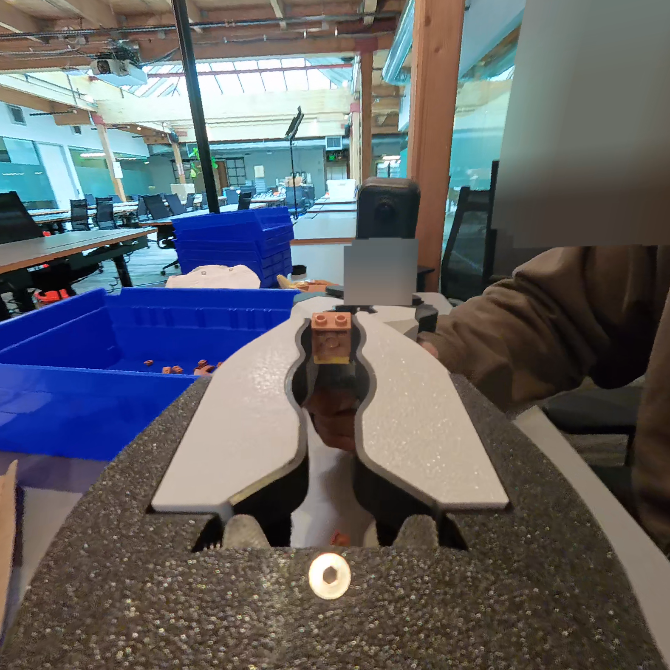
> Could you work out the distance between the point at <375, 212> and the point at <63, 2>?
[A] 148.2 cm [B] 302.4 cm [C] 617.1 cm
C
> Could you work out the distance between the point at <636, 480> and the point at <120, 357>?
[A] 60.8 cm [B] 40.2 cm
A
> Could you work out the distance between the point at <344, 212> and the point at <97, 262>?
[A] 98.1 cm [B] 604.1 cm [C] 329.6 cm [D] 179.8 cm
C
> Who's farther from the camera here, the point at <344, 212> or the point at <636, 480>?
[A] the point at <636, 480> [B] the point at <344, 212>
B
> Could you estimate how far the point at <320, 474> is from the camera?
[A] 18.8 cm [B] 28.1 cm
B
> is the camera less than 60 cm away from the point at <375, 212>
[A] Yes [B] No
A
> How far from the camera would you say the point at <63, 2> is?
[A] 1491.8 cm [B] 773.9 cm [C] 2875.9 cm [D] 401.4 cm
D
